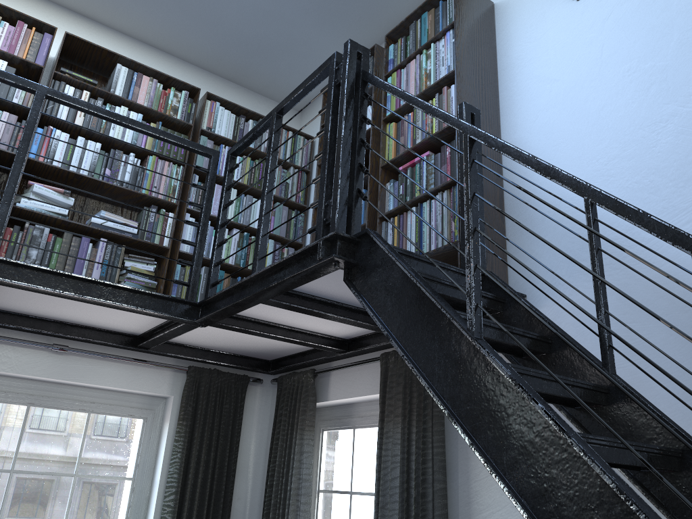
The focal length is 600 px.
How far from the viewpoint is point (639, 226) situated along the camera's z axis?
1.17 meters

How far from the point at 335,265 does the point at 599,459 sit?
1.03 m

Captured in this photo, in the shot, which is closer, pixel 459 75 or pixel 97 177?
pixel 459 75

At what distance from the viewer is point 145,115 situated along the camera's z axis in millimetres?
3792

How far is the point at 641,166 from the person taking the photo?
2.18 meters

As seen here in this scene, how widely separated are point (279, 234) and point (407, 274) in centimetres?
240

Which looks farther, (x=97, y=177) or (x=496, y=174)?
(x=97, y=177)

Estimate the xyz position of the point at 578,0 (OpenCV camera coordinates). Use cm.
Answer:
(103, -104, 266)

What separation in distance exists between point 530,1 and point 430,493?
2.32 metres

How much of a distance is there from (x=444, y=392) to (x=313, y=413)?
2.02m

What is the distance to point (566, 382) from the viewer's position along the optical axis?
64.3 inches

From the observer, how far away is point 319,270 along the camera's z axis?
80.5 inches

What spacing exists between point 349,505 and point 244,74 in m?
3.00

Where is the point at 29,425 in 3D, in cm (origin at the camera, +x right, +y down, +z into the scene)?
(-171, 102, 323)

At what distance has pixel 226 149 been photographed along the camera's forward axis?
13.1ft

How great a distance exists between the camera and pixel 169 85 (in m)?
3.96

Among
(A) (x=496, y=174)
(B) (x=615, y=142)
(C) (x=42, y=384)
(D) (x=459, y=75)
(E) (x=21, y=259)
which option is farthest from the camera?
(C) (x=42, y=384)

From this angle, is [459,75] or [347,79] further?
[459,75]

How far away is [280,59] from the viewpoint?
4.25m

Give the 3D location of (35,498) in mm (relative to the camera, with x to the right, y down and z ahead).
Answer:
(-1633, 1383, 3149)

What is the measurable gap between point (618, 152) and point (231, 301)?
65.7 inches

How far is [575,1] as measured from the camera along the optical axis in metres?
2.67

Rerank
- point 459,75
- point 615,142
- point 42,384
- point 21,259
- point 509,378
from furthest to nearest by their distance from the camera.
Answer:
point 42,384
point 21,259
point 459,75
point 615,142
point 509,378
